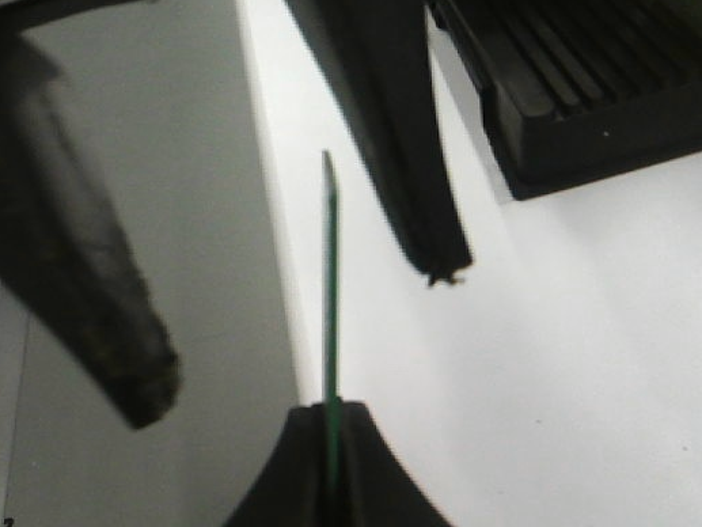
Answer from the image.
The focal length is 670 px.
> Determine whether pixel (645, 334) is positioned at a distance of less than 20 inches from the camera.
Yes.
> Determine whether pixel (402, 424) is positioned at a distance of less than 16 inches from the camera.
Yes.
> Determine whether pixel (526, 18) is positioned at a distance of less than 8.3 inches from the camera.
No.
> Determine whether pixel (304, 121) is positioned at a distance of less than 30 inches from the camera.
Yes.
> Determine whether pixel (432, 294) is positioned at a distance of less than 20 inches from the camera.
Yes.
